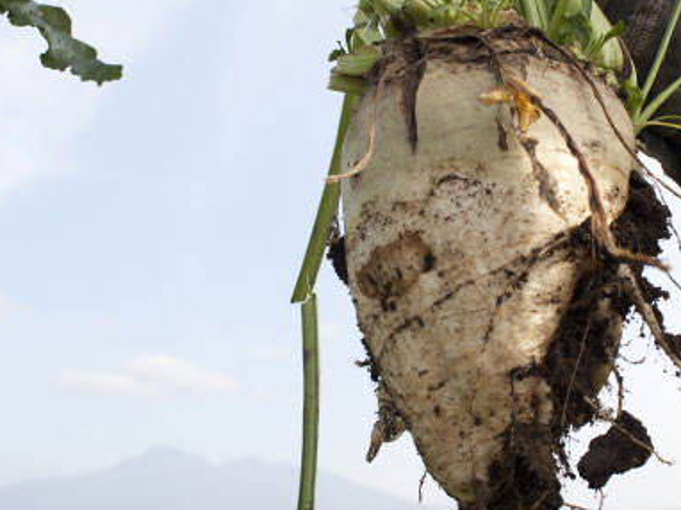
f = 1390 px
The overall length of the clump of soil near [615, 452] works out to 31 mm.
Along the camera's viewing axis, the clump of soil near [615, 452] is 537 mm out.
